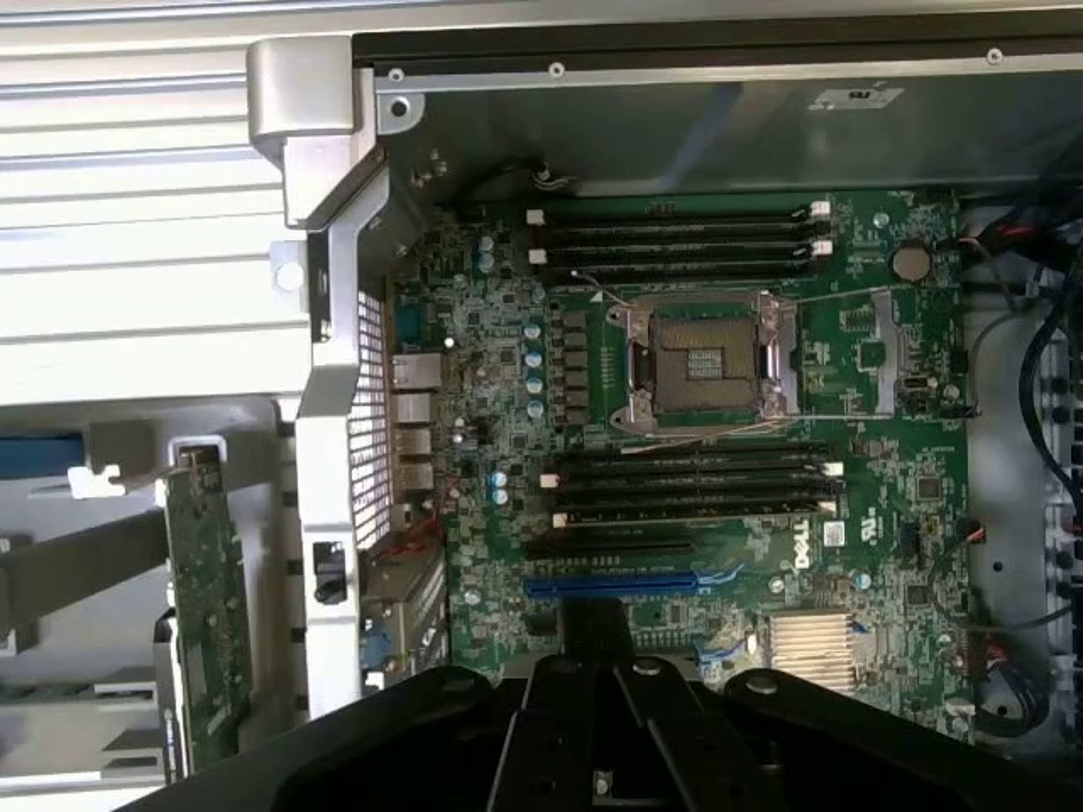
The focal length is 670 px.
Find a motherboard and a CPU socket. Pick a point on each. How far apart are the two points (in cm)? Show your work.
Motherboard: pixel (682, 406), depth: about 35.3 cm
CPU socket: pixel (704, 354), depth: about 35.5 cm
Offset across the image: about 3.0 cm
Depth offset = 35.5 - 35.3 = 0.2 cm
Straight-line distance = sqrt(offset across the image^2 + depth offset^2) = sqrt(3.0^2 + 0.2^2) = 3.0 cm
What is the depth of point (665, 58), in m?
0.20
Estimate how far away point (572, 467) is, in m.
0.35
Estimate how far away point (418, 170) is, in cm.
26.6
